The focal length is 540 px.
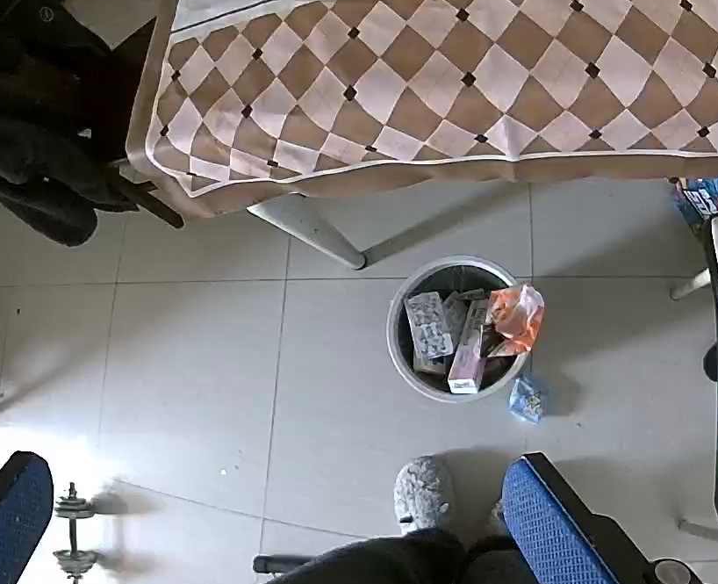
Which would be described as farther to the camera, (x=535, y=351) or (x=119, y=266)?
(x=119, y=266)

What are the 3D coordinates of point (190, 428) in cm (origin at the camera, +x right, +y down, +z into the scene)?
(-45.3, 37.2, 138.8)

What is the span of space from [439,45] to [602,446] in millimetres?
904

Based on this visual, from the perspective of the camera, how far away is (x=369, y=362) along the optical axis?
49.80 inches

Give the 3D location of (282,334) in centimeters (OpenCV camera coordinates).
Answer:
(-19.3, 10.7, 135.7)

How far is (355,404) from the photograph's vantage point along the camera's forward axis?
1.254 m

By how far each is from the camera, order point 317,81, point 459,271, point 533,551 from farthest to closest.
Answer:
point 459,271 > point 317,81 > point 533,551

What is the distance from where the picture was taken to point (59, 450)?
1542 mm

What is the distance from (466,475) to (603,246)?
1.942ft

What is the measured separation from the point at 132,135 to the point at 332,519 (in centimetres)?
96.5

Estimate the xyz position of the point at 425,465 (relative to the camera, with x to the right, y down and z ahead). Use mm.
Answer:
(148, 366, 1106)

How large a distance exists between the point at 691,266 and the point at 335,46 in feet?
3.124

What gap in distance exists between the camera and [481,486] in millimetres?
1116

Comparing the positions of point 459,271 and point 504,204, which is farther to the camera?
point 504,204

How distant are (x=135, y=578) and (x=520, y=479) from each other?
5.308 ft

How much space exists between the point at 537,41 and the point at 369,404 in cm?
93.2

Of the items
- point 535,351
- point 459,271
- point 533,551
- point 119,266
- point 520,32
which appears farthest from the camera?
point 119,266

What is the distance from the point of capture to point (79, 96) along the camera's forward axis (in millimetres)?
1138

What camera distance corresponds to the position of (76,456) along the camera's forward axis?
150.9 cm

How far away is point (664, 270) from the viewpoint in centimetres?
108.3

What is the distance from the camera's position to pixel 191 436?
4.537 ft

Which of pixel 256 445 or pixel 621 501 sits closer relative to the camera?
pixel 621 501

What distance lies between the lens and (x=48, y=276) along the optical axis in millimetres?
1738
